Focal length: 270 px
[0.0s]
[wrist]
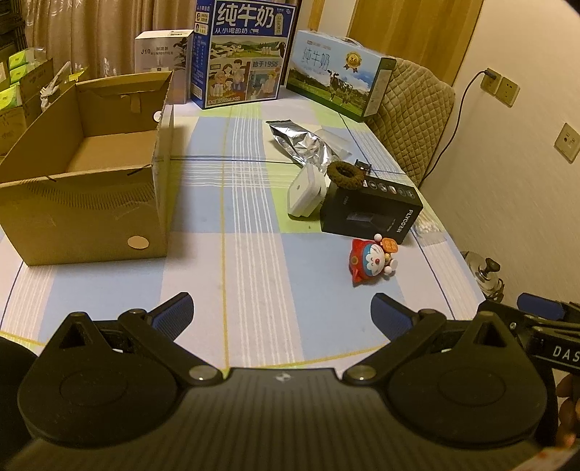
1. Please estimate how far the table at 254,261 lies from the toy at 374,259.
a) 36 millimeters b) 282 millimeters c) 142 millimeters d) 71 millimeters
c
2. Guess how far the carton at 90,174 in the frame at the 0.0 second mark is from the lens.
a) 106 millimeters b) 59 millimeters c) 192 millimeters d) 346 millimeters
c
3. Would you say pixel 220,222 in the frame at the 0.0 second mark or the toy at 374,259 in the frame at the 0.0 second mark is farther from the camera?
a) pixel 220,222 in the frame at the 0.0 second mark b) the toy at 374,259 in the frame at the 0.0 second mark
a
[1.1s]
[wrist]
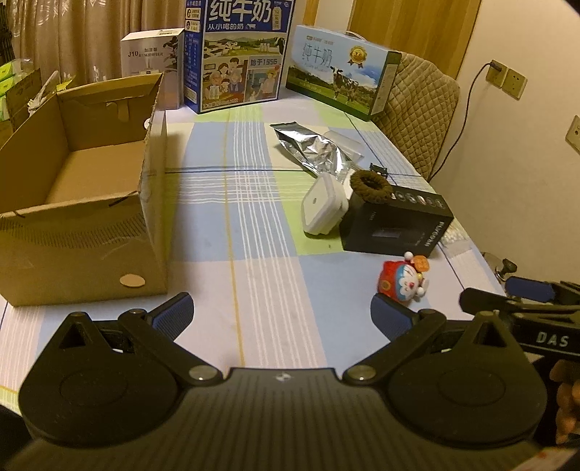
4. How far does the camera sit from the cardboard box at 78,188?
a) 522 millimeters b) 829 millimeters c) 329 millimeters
c
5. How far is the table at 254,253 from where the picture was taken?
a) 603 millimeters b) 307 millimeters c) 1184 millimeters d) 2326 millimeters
b
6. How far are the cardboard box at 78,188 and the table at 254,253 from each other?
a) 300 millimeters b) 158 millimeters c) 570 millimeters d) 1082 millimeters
a
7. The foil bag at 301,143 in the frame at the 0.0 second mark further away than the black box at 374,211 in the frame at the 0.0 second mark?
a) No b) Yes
b
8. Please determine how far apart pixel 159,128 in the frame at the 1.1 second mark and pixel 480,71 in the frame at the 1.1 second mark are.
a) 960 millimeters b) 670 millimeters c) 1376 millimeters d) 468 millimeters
a
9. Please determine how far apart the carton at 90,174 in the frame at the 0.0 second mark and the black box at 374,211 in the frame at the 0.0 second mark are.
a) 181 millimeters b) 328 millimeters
b
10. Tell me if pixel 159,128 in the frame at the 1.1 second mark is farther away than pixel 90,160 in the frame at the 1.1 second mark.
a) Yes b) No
b
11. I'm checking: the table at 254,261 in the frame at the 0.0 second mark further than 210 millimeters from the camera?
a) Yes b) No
a
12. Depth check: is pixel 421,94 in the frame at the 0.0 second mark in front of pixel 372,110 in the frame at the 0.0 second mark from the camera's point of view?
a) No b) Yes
a
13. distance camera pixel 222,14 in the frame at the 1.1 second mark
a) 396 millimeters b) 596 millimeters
a
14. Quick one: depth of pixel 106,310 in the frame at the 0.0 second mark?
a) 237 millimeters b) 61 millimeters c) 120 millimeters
a
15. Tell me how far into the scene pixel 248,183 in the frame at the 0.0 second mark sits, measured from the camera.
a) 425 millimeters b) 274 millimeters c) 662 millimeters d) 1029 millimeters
a
